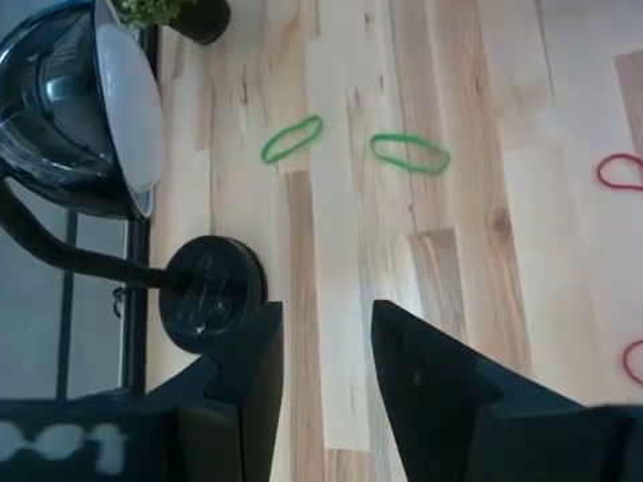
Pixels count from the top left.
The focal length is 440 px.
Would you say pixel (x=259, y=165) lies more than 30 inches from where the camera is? no
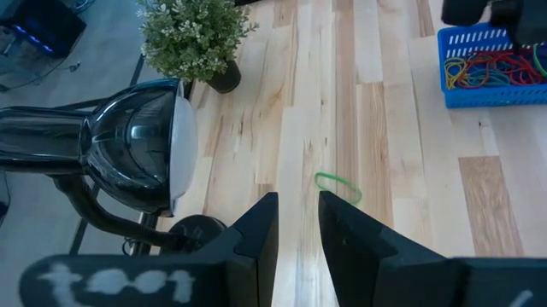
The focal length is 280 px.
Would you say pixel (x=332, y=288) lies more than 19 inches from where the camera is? no
